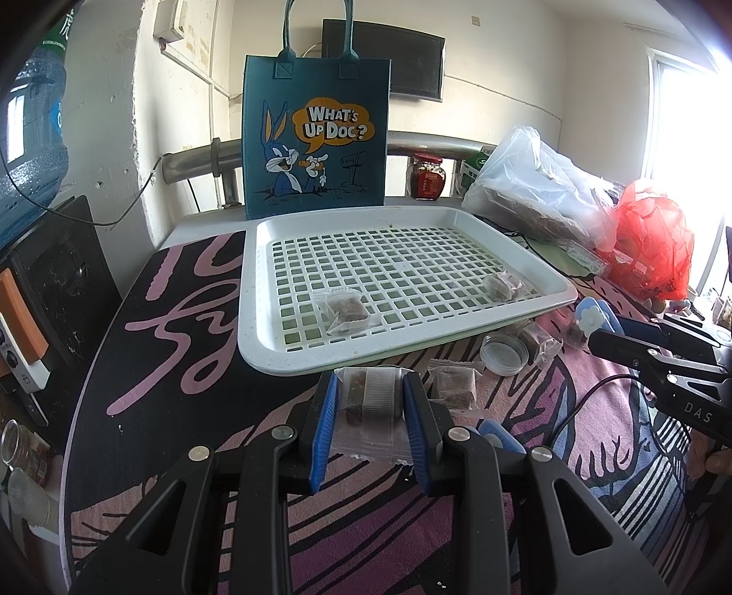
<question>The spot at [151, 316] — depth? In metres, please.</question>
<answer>Approximately 0.219 m.</answer>
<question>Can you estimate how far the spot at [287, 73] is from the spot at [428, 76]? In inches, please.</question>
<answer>Estimated: 55.9 in.</answer>
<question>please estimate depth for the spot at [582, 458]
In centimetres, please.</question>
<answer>That's 12.9 cm.</answer>
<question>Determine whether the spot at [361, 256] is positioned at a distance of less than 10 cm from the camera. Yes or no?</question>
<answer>No.</answer>
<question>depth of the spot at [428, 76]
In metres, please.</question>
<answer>Depth: 1.224 m.</answer>
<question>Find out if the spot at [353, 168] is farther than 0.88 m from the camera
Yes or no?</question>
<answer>No.</answer>
